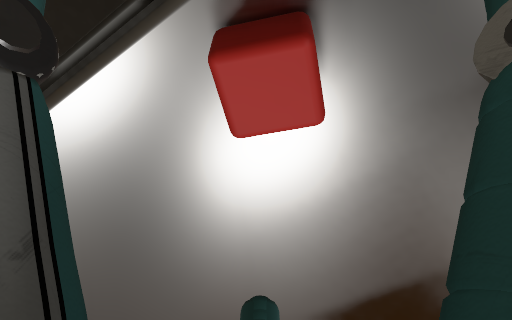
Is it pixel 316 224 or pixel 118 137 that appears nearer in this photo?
pixel 118 137

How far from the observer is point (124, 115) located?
13.88 inches

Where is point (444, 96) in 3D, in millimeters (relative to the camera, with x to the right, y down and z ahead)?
(149, -50, 334)

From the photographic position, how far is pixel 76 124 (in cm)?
35.9

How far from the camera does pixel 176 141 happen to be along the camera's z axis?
0.368m

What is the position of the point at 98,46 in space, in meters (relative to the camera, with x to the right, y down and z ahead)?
(-0.137, -0.099, 0.366)

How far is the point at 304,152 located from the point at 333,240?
12.3 cm

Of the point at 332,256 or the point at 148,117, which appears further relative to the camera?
the point at 332,256

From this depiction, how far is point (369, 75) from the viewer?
0.324m

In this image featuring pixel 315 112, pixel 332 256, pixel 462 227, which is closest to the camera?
pixel 462 227

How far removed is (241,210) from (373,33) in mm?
208

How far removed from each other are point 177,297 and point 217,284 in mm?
58

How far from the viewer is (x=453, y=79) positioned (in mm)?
324

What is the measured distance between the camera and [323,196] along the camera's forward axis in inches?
15.94

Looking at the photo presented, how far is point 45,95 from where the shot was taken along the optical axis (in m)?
0.363

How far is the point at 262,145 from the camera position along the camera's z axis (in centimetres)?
36.8

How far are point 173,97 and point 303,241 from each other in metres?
0.209

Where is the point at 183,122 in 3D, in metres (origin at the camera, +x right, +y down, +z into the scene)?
(-0.061, -0.032, 0.355)

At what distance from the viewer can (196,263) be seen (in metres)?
0.475

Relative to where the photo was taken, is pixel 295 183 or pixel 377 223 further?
pixel 377 223

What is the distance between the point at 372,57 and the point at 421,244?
0.750 ft

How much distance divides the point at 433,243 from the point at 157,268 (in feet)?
0.999

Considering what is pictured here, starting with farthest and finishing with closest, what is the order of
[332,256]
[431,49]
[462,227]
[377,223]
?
[332,256], [377,223], [431,49], [462,227]
